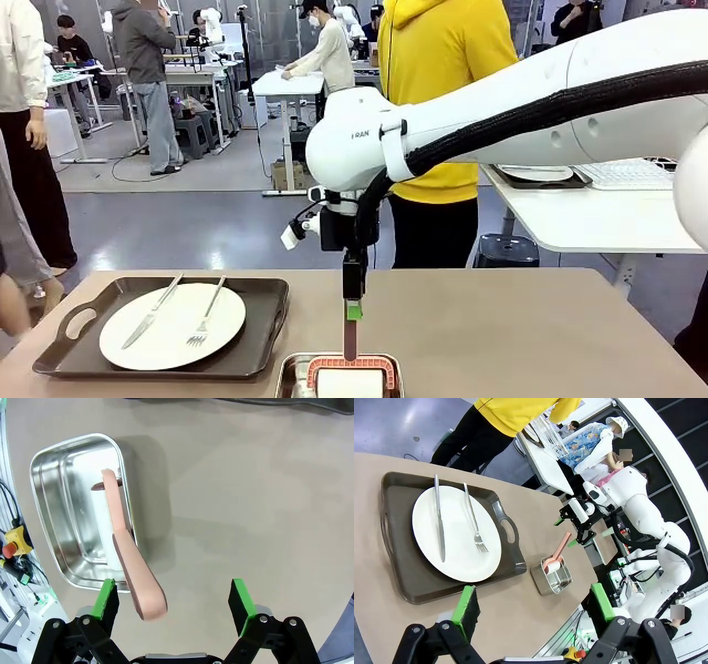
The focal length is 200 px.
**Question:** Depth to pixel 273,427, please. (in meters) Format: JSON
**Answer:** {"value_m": 0.180}

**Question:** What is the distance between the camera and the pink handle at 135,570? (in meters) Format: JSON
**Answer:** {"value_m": 0.131}

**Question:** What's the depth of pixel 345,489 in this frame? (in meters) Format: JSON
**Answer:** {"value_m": 0.190}

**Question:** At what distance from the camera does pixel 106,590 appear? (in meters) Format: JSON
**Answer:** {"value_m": 0.119}

